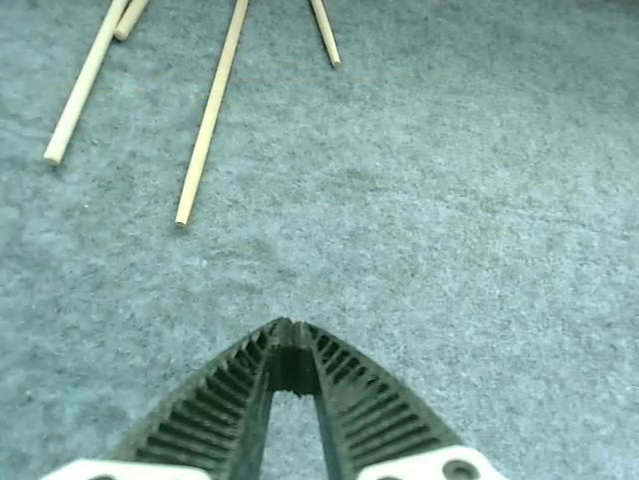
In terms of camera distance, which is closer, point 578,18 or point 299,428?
point 299,428

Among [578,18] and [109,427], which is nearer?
[109,427]

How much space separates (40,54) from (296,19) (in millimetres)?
129

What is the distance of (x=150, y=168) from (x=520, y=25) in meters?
0.256

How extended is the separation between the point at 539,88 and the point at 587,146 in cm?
4.6

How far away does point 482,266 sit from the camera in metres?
0.215

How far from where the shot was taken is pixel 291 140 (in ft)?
0.718

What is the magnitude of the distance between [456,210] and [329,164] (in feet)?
0.220

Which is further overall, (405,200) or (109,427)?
(405,200)

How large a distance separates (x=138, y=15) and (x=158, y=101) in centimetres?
5.0

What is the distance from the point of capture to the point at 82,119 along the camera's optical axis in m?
0.197

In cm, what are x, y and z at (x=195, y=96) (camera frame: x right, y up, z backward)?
(-5.8, 6.7, -21.6)

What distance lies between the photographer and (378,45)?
0.856 ft

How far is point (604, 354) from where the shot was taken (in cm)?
21.2

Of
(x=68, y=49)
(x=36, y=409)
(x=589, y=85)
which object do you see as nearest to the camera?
(x=36, y=409)

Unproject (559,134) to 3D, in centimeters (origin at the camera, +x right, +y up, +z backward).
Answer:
(14.2, 5.9, -26.5)

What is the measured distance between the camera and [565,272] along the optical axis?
0.226 metres

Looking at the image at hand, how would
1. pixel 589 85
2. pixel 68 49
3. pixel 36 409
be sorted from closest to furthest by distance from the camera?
pixel 36 409
pixel 68 49
pixel 589 85

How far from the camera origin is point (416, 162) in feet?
0.761

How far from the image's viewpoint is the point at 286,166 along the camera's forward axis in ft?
0.696

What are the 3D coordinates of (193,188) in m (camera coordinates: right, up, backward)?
(-0.053, 0.020, -0.193)

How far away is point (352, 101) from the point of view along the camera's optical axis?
23.9cm

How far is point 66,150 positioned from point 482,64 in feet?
0.764
